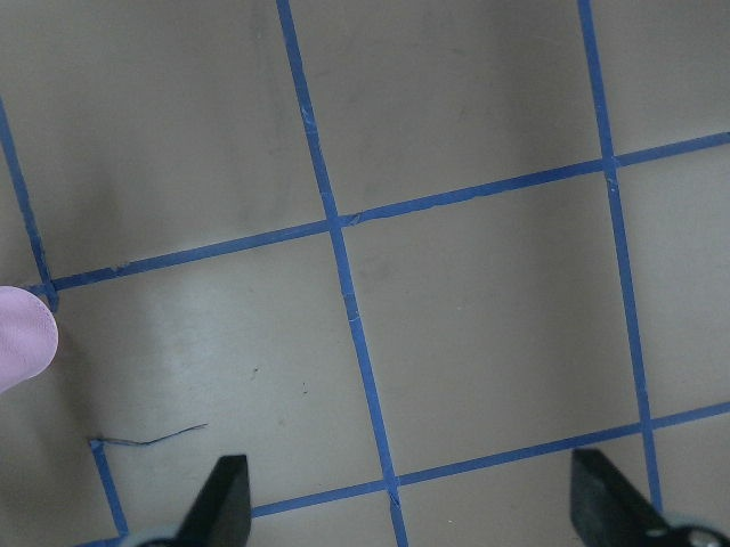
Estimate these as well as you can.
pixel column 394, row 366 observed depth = 0.46 m
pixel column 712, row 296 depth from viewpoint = 0.46 m
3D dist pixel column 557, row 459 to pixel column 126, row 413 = 0.39 m
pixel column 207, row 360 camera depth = 0.46 m
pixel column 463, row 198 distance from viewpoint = 0.44 m
